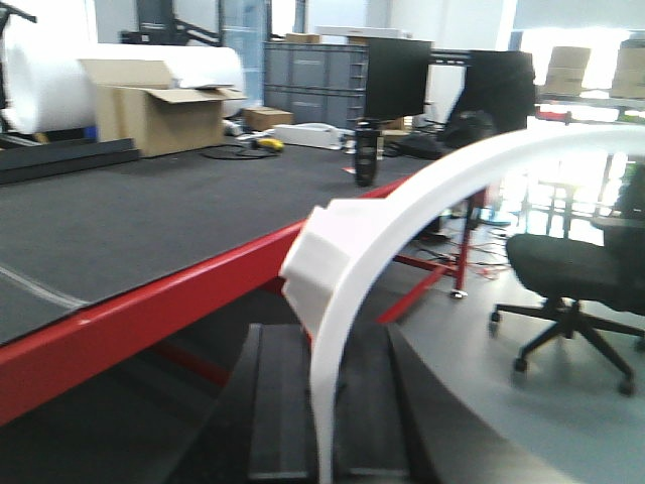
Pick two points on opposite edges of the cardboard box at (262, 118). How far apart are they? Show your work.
Real span ~ 29.2 cm
Edge pixels: (244, 118), (292, 118)
Span in pixels = 292 - 244 = 48 px
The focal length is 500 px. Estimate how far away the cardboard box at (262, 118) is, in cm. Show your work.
Distance from the camera = focal length * real span / span in pixels = 500 * 29.2 / 48 = 304.2 cm
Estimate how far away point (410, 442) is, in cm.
8.0
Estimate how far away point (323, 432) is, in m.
0.092
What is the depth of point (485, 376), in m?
2.237
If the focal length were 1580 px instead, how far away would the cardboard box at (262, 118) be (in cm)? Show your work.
Distance from the camera = focal length * real span / span in pixels = 1580 * 29.2 / 48 = 961.2 cm
